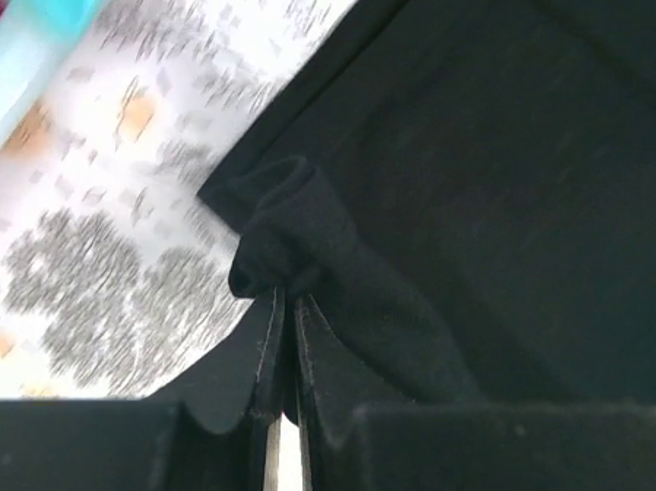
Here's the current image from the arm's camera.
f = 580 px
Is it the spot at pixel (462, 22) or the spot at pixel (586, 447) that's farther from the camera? spot at pixel (462, 22)
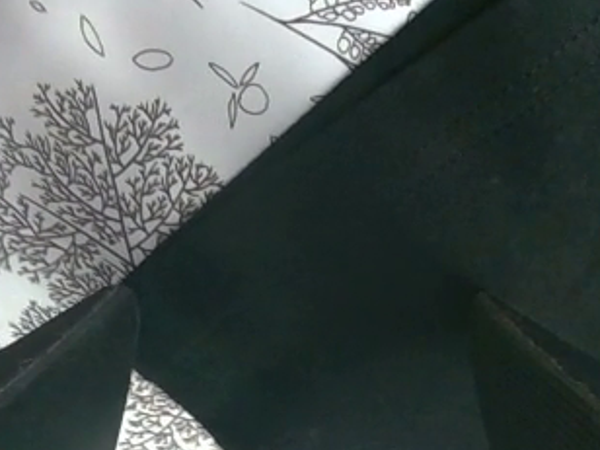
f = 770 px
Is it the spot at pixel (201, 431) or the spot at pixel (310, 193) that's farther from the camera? spot at pixel (201, 431)
